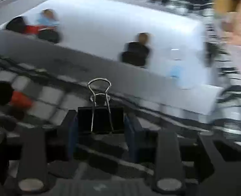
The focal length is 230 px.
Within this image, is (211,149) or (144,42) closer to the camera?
(211,149)

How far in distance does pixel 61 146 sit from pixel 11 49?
0.19 meters

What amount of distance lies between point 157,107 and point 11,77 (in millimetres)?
148

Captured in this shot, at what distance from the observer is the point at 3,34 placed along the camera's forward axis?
0.23 m

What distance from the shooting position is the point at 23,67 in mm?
240

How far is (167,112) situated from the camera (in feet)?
0.75

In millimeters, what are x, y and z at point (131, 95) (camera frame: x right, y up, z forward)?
(11, 2, 237)

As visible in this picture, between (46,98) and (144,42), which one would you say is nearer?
(46,98)

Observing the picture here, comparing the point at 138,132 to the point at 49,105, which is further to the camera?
the point at 49,105

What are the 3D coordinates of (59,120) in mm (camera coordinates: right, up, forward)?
(-50, -19, 193)

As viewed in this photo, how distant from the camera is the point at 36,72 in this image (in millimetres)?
235

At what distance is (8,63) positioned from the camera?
9.48 inches

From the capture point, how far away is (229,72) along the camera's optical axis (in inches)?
11.69

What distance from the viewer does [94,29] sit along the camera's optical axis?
34.5 cm

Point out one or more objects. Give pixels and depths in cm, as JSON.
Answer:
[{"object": "black binder clip", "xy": [100, 122], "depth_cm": 14.4}]

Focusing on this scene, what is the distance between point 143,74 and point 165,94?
3.0 centimetres

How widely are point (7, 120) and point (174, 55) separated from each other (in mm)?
227

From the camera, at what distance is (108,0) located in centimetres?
41.1
